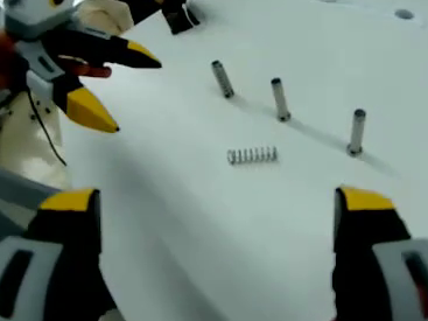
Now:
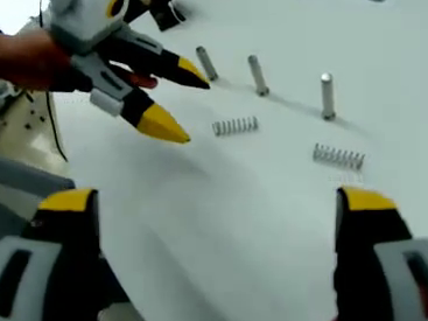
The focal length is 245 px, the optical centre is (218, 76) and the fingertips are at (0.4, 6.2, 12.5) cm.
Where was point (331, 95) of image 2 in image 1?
[362, 130]
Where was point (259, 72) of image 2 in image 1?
[282, 96]
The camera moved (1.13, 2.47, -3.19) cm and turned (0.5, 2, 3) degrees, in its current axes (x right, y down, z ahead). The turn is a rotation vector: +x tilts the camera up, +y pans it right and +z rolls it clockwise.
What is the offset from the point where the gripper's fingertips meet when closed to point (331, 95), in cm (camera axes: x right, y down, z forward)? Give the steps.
In image 1: (362, 130)
Lens distortion: too large to triangulate
Depth ≈ 22.6 cm
Right of the camera ≈ 11.3 cm
Down from the camera ≈ 1.8 cm
Offset = (right, down, depth) - fingertips = (11.3, 1.8, 22.6) - (0.4, 6.2, 12.5) = (10.9, -4.4, 10.1) cm
Is that point where the fingertips would close? no
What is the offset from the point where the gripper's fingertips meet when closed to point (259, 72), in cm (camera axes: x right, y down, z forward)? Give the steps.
In image 1: (282, 96)
Lens distortion: small
Corrected for the turn = (282, 96) rotated by (-0.5, -2, -3) degrees = (274, 95)
Disparity in y = 95 - 72 = 23 px
Pixels from centre = 95 - 76 = 19 px
Depth = (focal length · move down - pixels from centre · move ahead) / disparity = (245 · 2.47 - 19 · (-3.19)) / 23 = (605.15 - (-60.61)) / 23 = 665.76 / 23 = 28.9 cm
Right of the camera = (x - centre x) · depth / focal length = (259 - 218) · 28.9 / 245 = 4.8 cm
Down from the camera = (y - centre y) · depth / focal length = (72 - 76) · 28.9 / 245 = -0.5 cm
Offset = (right, down, depth) - fingertips = (4.8, -0.5, 28.9) - (0.4, 6.2, 12.5) = (4.4, -6.7, 16.4) cm
Is that point where the fingertips would close? no
